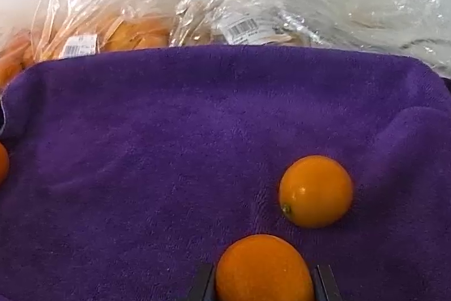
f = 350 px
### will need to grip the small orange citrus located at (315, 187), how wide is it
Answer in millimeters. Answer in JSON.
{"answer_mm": 33}

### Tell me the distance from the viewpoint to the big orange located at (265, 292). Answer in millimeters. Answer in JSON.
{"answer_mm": 99}

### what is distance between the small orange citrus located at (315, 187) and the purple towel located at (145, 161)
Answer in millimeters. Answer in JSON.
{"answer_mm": 110}

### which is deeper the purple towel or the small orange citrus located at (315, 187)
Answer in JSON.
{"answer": "purple towel"}

